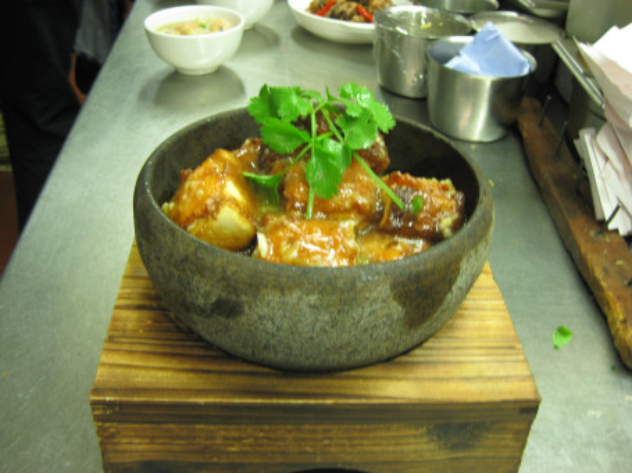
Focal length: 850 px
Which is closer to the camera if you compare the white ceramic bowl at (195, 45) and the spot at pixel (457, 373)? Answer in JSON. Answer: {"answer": "spot at pixel (457, 373)"}
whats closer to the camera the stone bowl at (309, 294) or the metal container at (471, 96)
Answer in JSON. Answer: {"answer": "stone bowl"}
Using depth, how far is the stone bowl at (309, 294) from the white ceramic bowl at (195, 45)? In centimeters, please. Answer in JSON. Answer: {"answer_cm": 56.1}
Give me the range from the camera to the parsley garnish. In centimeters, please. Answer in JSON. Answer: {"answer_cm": 49.1}
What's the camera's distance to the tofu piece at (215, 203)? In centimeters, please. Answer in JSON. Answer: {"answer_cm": 48.3}
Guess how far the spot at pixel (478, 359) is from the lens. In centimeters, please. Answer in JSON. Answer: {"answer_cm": 49.1}
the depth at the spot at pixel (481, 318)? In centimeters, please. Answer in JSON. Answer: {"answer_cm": 51.7}
